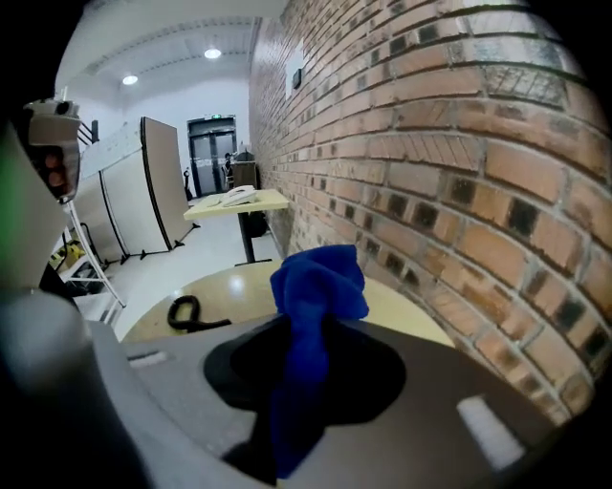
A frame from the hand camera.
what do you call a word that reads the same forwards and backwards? it's called a palindrome, like "level".
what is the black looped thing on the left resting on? the round pale yellow table
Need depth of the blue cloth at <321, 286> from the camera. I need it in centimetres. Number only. 10.8
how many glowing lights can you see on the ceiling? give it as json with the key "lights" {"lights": 2}
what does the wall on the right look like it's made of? it looks like it's made of bricks.
